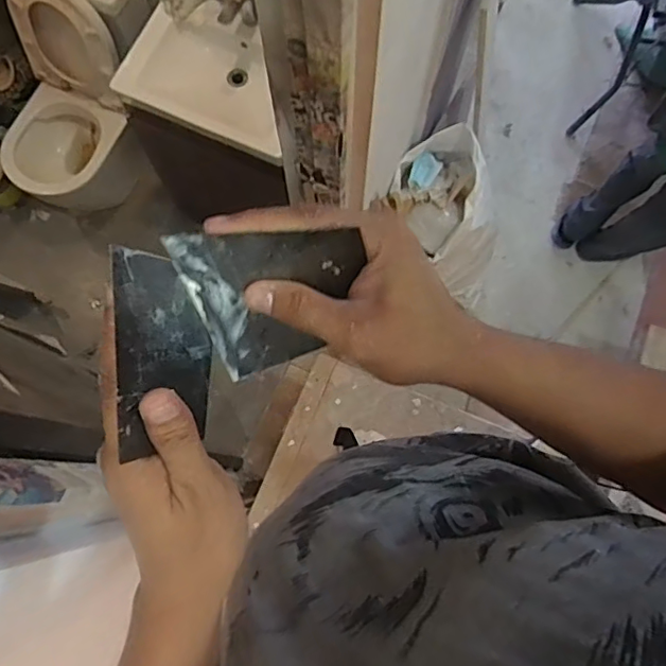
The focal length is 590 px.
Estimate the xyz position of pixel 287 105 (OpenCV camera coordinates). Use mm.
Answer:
(-82, -412, 1075)

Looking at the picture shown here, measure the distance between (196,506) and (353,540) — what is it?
12.8 cm

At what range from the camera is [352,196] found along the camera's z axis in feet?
4.252

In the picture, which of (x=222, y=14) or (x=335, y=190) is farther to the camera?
(x=222, y=14)

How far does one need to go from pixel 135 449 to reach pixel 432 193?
5.052 feet

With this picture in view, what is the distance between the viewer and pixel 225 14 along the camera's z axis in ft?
5.115

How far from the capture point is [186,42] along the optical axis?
5.478 ft

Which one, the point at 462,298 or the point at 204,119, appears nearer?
the point at 204,119

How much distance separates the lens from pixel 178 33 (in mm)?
1667

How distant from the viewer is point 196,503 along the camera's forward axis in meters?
0.297

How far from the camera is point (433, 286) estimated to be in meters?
0.327

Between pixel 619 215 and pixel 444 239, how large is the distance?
758 millimetres

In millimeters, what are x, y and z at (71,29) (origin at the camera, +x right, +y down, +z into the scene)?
(-791, -919, 1797)

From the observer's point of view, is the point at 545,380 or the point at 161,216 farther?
the point at 161,216

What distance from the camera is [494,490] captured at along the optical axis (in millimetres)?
419

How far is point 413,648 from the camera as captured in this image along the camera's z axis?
298 millimetres

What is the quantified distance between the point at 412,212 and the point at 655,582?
1.507 meters

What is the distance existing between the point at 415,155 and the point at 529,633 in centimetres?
158.2

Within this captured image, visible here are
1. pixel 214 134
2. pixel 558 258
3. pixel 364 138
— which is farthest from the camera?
pixel 558 258

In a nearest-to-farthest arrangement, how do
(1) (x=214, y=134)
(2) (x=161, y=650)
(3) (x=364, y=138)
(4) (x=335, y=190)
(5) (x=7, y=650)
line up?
(2) (x=161, y=650), (5) (x=7, y=650), (3) (x=364, y=138), (4) (x=335, y=190), (1) (x=214, y=134)

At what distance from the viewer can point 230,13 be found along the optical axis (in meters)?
1.542

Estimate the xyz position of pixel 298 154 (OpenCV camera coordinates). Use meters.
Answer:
(-0.070, -0.365, 1.212)

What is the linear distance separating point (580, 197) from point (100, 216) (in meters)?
1.847
